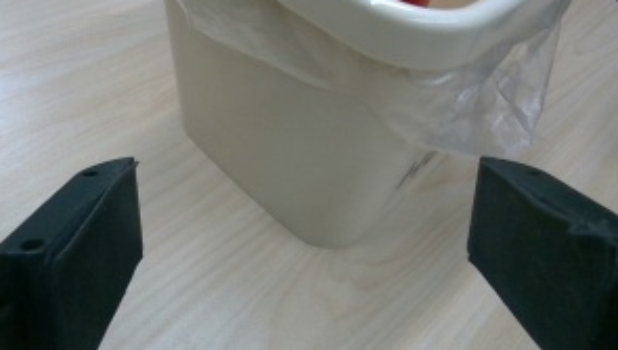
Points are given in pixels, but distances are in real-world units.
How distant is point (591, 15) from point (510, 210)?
1.505ft

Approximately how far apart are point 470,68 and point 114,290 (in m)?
0.13

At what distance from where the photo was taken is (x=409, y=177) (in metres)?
0.24

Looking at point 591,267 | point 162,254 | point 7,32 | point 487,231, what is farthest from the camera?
point 7,32

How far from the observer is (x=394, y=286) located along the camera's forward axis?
0.24m

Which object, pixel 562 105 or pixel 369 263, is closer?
pixel 369 263

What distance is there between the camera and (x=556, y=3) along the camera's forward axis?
180 millimetres

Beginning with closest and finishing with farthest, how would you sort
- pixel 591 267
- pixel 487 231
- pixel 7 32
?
pixel 591 267 < pixel 487 231 < pixel 7 32

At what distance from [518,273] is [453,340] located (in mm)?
162

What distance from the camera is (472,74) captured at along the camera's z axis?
0.17 metres

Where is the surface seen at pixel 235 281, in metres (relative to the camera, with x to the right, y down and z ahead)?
(-0.037, 0.053, 0.228)

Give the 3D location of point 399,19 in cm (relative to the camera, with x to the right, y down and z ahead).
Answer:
(2.5, -4.4, 12.8)

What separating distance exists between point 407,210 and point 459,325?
2.68 inches

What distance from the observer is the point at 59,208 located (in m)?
0.07

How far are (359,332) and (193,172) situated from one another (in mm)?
126

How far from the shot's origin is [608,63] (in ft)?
1.32

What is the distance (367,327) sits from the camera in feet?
0.74

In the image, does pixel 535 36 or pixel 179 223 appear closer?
pixel 535 36

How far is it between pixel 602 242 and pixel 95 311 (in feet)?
0.26

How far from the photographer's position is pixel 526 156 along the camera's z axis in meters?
0.32

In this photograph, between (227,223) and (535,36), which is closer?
(535,36)

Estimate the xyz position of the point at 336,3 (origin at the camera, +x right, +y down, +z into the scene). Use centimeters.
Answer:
(0.8, -5.1, 13.3)

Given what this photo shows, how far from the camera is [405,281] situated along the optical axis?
0.805 feet
